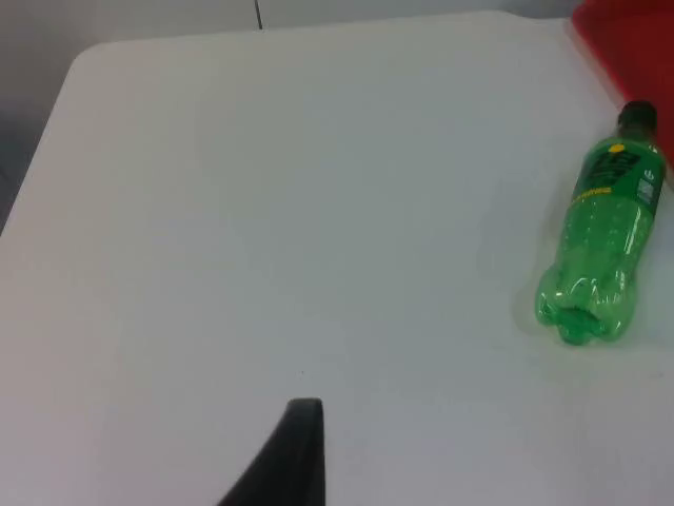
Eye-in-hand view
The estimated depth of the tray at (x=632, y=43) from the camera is 25.9 inches.
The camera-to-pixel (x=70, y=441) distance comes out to 16.5 inches.
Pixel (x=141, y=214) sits 21.6 inches from the camera.
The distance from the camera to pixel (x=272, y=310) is 18.7 inches.
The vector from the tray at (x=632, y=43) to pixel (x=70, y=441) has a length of 24.6 inches.
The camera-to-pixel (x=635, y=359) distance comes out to 17.0 inches.
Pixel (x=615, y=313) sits 16.2 inches from the camera.
